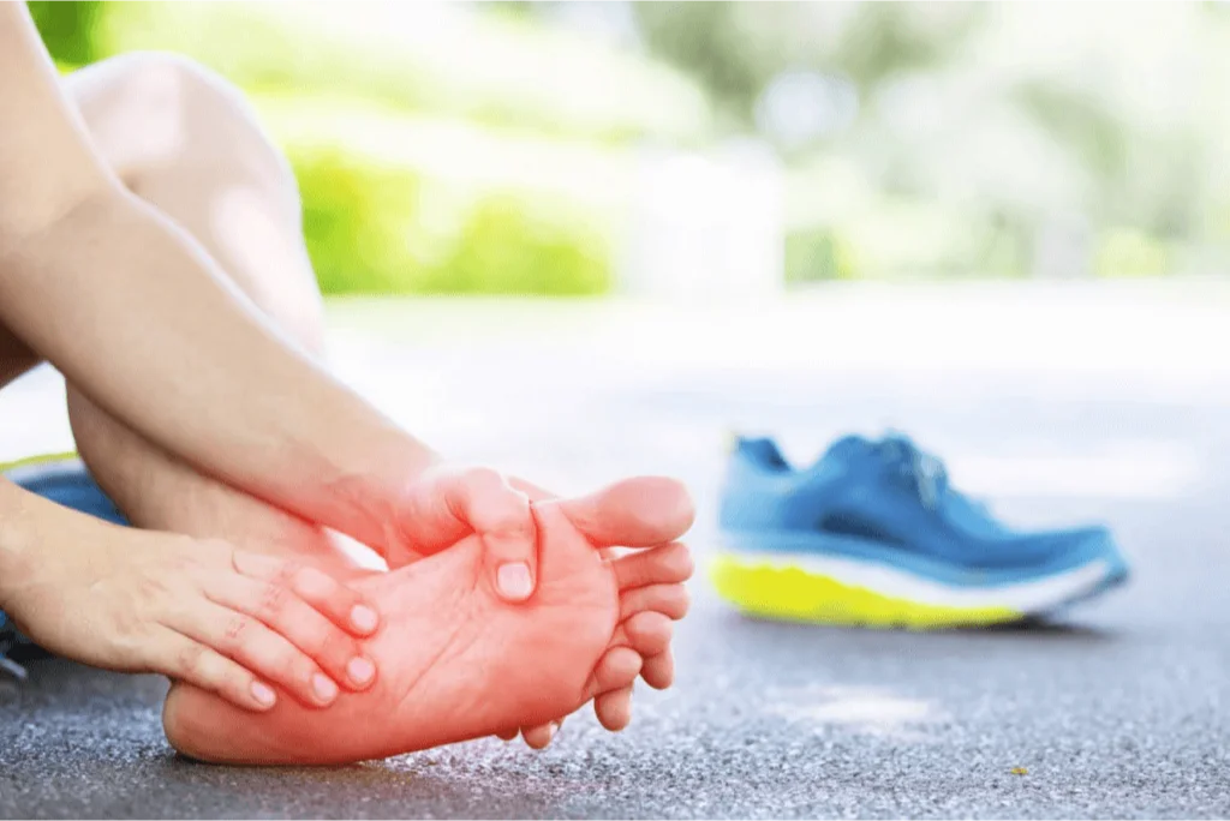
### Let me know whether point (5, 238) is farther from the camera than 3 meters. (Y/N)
N

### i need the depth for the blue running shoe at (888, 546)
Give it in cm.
152.1 centimeters

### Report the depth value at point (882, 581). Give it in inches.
59.3 inches

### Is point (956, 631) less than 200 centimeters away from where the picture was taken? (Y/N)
Y

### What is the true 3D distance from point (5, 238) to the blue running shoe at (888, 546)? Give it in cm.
63.3 centimeters

